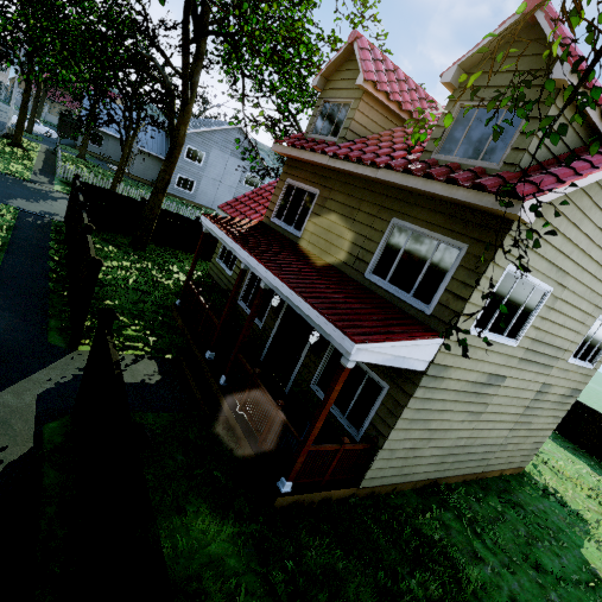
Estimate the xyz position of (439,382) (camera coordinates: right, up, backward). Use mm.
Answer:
(2686, -1599, -7323)

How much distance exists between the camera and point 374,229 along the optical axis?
8.71 m

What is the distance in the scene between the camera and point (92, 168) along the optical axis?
35655 millimetres

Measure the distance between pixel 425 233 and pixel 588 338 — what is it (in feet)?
20.4

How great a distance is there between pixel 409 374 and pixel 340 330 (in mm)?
2095

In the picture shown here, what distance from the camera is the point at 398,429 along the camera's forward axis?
7.33 metres

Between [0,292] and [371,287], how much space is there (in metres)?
9.33

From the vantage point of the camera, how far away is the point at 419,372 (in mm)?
7032

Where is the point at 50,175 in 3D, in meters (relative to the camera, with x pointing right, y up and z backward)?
(-17.12, 8.54, -26.09)

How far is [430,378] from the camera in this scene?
7.09m

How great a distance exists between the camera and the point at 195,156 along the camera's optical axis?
39.9m

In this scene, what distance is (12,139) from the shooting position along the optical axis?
2994 cm

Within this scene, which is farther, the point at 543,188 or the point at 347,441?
the point at 347,441

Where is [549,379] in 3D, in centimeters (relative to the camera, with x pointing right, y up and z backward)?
(647, -207, -994)

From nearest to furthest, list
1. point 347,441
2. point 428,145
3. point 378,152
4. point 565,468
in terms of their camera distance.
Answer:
point 347,441
point 428,145
point 378,152
point 565,468

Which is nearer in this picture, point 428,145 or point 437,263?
point 437,263

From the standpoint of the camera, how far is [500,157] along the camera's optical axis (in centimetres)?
676

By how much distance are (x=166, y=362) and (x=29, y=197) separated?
50.8 feet

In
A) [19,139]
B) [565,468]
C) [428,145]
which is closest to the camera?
[428,145]

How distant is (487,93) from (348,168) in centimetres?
307

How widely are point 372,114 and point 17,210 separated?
609 inches

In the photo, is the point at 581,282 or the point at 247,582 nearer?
the point at 247,582

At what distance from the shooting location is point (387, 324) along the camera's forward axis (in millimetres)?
6612
